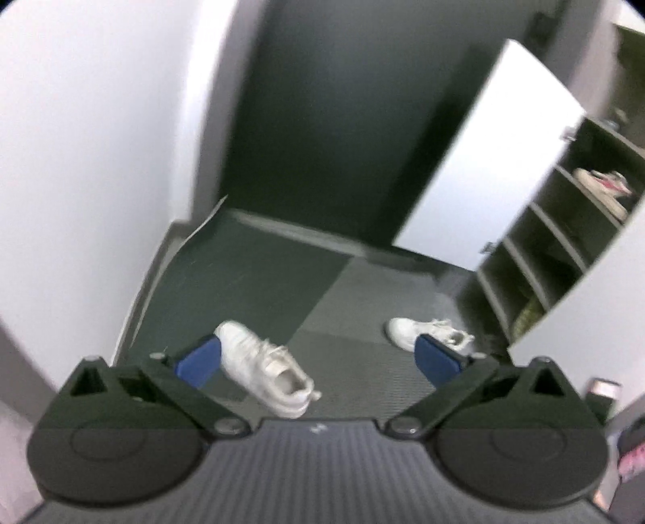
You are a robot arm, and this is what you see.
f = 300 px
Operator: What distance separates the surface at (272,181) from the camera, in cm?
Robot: 102.0 cm.
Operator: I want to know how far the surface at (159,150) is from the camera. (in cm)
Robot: 58.7 cm.
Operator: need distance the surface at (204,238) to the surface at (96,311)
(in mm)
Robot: 527 mm.
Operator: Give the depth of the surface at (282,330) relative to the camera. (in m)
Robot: 0.800 m.
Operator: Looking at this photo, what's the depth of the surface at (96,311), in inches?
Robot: 16.7 in.
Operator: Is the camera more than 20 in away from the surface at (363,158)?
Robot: Yes.
